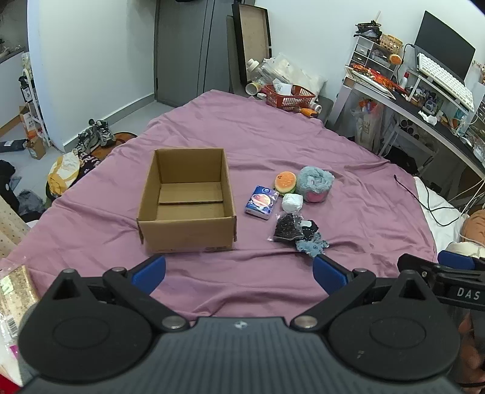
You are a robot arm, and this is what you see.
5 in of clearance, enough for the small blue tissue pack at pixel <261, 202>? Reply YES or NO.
YES.

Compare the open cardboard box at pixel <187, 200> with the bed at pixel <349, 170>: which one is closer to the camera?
It looks like the open cardboard box is nearer.

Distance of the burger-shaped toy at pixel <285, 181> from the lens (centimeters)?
The burger-shaped toy at pixel <285, 181> sits about 50.5 cm away.

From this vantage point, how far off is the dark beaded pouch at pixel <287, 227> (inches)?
Depth: 16.1 in.

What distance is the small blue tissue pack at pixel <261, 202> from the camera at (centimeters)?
46.6 cm or so.

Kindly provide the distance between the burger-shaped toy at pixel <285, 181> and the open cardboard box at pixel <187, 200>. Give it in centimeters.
22.1 cm

